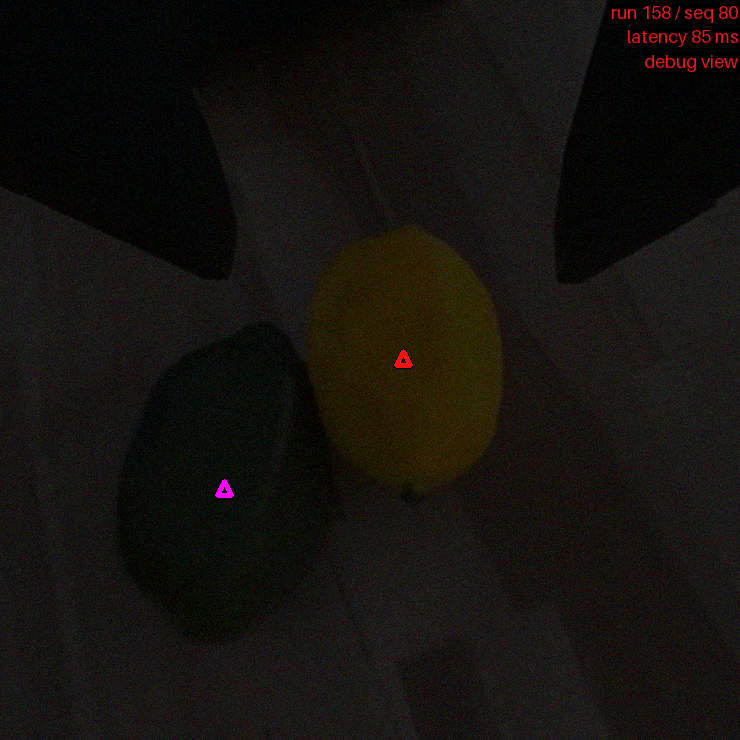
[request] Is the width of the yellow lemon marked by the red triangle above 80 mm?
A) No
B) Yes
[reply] A) No
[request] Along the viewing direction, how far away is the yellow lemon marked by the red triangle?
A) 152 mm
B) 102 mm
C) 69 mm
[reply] A) 152 mm
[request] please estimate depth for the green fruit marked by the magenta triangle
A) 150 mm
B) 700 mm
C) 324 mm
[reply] A) 150 mm
